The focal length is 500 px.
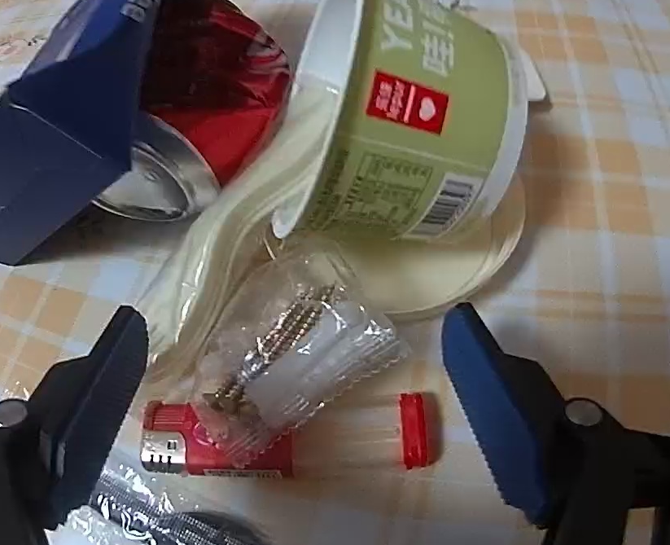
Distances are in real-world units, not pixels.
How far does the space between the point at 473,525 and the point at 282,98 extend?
0.16 metres

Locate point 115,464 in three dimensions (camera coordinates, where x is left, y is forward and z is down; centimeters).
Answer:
(6.9, 14.5, 6.6)

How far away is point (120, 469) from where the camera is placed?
144 mm

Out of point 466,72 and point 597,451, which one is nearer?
point 597,451

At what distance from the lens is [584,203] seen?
176 millimetres

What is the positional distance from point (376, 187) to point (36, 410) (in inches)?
3.52

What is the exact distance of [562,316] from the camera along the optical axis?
0.15 metres

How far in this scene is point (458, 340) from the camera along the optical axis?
0.11 metres

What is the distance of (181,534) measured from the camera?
0.13 m

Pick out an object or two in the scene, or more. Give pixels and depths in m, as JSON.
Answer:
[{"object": "red-capped tube", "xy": [286, 447], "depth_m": 0.136}, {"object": "blue coffee box", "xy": [67, 121], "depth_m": 0.117}, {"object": "cream plastic lid", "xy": [445, 275], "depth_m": 0.160}]

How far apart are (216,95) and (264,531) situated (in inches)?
5.87

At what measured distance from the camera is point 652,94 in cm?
20.1

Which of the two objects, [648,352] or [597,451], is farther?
[648,352]

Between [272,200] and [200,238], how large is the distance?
0.03m

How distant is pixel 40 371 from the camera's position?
16.5 centimetres

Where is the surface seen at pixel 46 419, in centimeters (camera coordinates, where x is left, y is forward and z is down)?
(4.8, 7.3, 2.7)

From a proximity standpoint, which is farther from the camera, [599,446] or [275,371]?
[275,371]

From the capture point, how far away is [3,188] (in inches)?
5.42
